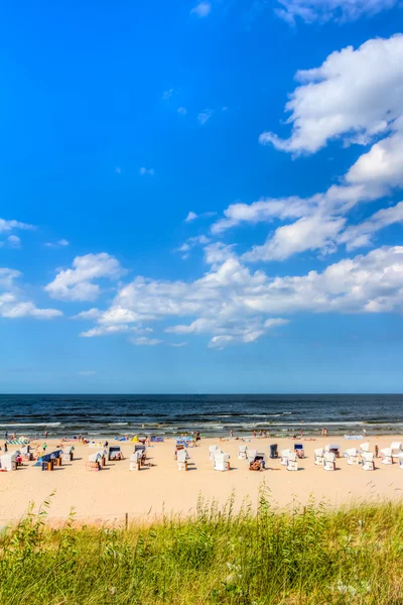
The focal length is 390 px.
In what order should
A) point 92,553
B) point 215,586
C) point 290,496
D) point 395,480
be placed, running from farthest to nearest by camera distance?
point 395,480, point 290,496, point 92,553, point 215,586

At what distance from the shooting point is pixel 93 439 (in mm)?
37000

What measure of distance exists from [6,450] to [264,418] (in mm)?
41742

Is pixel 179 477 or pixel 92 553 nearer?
pixel 92 553

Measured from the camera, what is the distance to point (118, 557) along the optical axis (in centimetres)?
496

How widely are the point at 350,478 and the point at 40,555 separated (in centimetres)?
1809

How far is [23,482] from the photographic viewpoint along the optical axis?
19125 millimetres

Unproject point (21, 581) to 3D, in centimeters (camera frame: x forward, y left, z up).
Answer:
(414, 189, -292)

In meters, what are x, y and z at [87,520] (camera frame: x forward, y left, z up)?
(9.64, 2.80, -5.34)

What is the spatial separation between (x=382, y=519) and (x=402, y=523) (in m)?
0.47

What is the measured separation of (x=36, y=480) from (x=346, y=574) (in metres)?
18.8

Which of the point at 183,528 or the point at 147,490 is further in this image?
the point at 147,490

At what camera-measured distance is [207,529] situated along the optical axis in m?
6.37

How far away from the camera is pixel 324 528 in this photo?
6660 mm

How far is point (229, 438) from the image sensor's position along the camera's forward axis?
37844mm

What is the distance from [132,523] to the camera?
8.00 metres

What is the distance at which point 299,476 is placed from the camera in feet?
65.1

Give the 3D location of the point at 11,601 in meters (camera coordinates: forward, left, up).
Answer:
(3.71, 1.79, -2.81)

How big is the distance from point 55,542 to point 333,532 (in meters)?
4.93

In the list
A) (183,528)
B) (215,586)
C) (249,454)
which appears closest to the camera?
(215,586)

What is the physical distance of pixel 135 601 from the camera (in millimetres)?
3809

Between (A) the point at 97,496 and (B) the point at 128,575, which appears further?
(A) the point at 97,496

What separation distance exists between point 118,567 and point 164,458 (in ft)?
74.0
